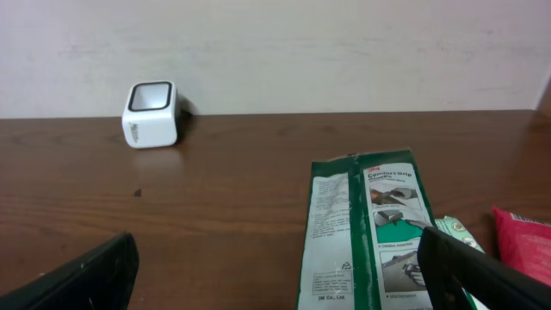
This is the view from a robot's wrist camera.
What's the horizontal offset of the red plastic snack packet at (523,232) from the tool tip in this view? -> 0.239 meters right
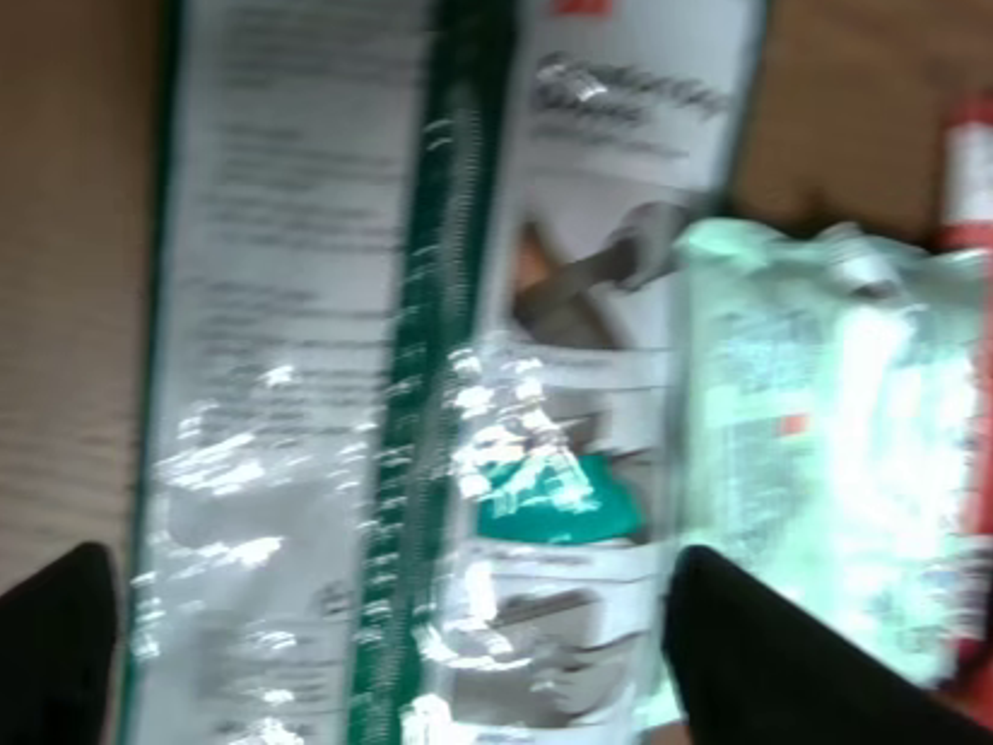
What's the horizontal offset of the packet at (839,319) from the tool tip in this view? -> 0.106 meters right
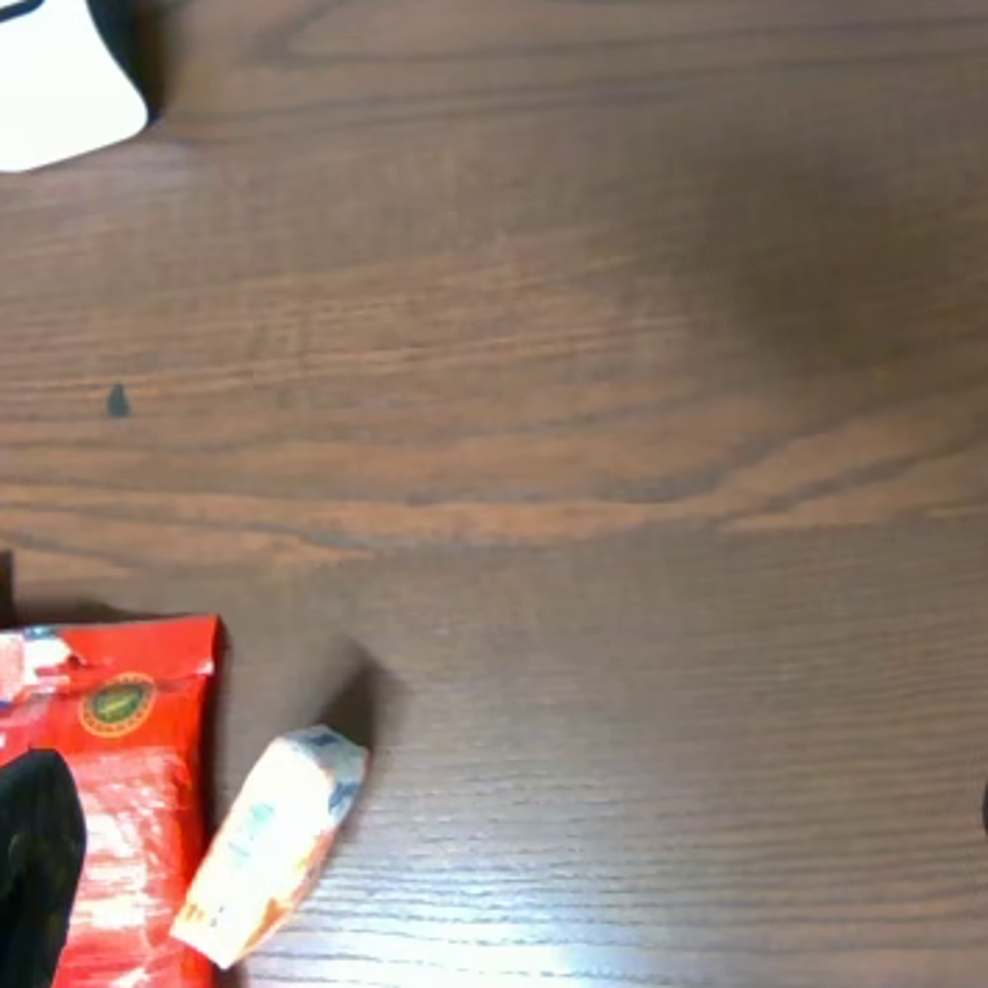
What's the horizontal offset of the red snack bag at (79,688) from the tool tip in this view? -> 0.172 meters left
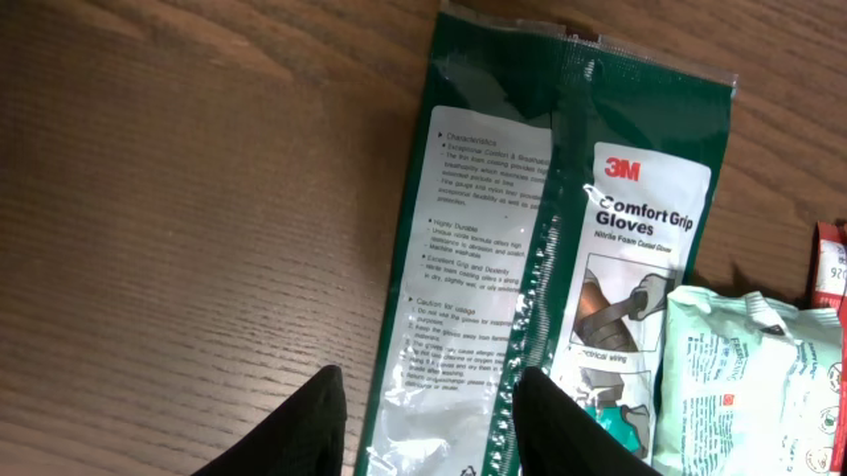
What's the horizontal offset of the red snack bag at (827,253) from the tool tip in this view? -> 0.191 meters right
